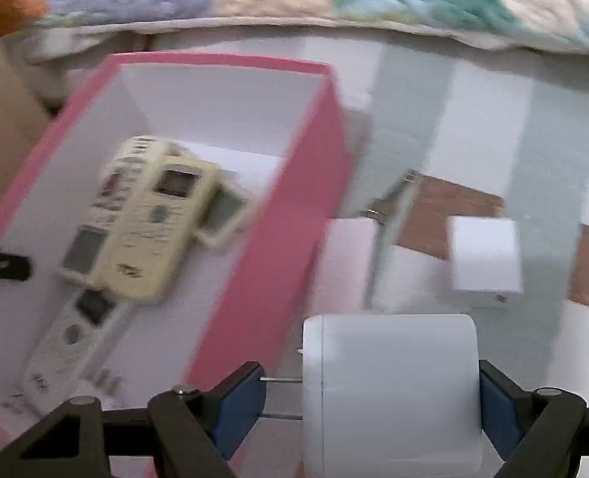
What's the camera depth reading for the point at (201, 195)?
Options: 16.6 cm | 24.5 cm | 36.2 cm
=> 36.2 cm
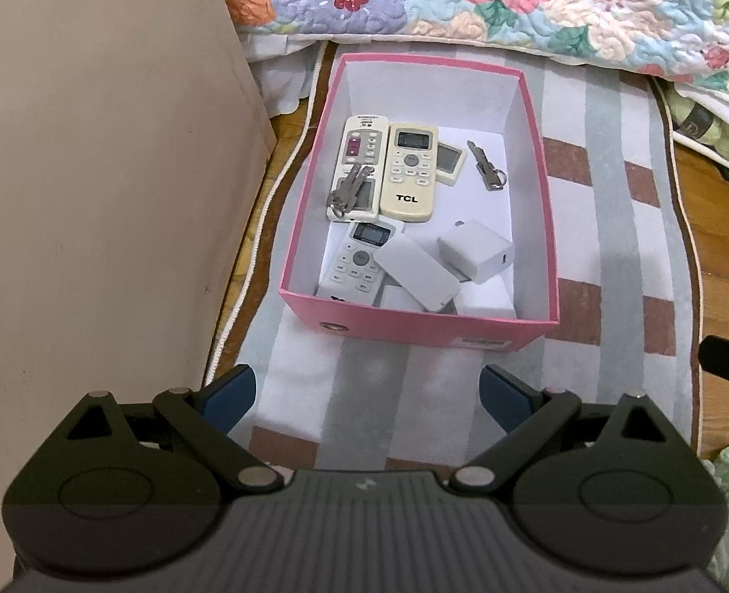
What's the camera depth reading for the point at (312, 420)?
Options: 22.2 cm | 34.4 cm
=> 34.4 cm
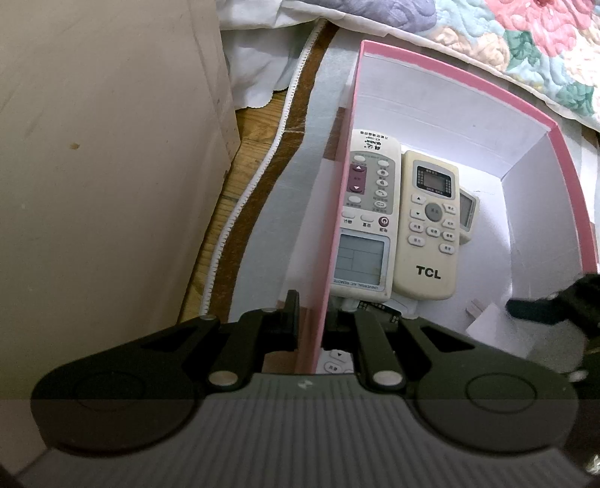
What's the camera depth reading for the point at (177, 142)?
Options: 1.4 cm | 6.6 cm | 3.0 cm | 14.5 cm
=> 14.5 cm
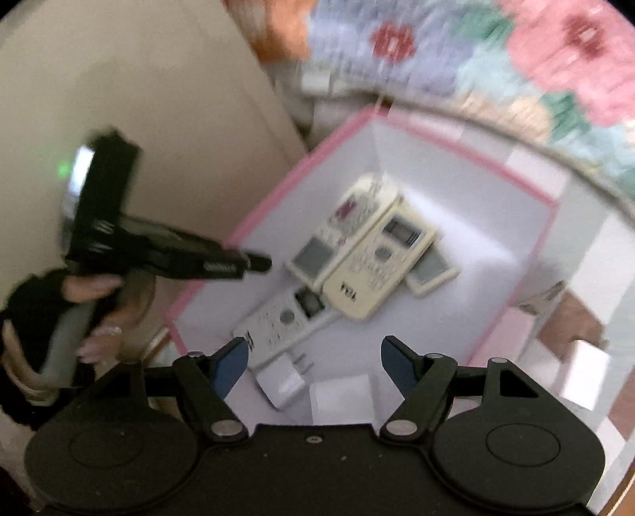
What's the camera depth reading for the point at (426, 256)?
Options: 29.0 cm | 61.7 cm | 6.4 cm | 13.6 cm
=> 29.0 cm
